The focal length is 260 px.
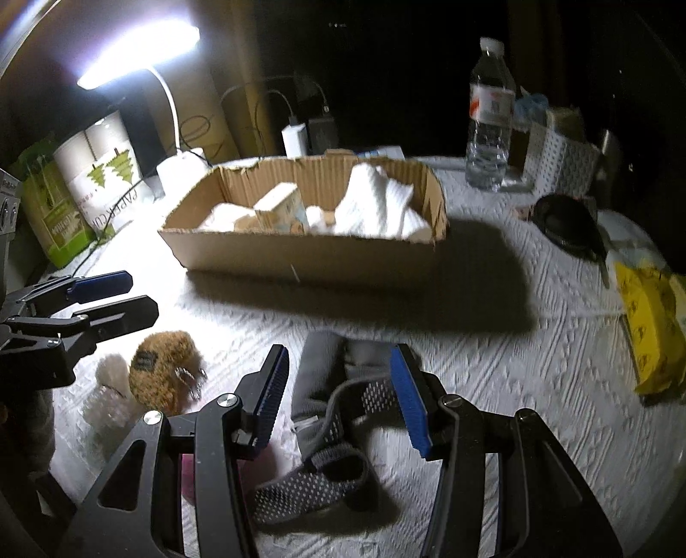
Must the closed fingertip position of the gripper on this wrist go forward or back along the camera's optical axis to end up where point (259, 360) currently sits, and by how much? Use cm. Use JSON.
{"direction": "forward", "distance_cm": 6.0}

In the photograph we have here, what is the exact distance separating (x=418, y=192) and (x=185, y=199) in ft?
0.85

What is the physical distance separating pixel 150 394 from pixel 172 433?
0.409 feet

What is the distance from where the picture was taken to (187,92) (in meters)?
0.38

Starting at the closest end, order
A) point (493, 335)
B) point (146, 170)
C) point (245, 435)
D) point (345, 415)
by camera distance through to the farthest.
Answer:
point (245, 435), point (345, 415), point (493, 335), point (146, 170)

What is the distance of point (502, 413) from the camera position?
14.0cm

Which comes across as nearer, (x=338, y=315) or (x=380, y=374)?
(x=380, y=374)

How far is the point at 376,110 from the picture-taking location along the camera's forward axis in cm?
47.1

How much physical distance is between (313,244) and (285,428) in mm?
128

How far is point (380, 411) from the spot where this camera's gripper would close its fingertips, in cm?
6.1

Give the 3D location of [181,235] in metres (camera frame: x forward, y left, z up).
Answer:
(0.205, 0.143, 0.040)

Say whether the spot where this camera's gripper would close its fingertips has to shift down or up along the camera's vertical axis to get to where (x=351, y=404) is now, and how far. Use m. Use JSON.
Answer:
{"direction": "down", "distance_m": 0.039}

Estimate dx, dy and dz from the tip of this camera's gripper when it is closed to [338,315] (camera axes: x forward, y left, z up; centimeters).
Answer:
(8.3, 0.2, 0.8)

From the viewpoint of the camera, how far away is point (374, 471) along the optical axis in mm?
129

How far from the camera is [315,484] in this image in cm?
11.0

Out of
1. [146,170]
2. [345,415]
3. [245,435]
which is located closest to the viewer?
[245,435]

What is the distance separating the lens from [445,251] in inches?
9.85

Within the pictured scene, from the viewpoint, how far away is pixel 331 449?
0.12 meters

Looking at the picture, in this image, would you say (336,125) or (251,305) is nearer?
(251,305)

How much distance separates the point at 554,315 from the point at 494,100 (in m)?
0.26

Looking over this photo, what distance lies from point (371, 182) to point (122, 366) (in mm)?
303

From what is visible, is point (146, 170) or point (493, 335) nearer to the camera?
point (493, 335)

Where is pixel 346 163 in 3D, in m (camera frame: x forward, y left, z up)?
(0.263, -0.007, 0.124)

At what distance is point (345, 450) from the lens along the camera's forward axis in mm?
117

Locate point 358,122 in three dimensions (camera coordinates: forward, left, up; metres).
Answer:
(0.488, -0.038, 0.334)

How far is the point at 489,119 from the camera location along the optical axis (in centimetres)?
25.2

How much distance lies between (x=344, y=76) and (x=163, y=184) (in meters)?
0.41
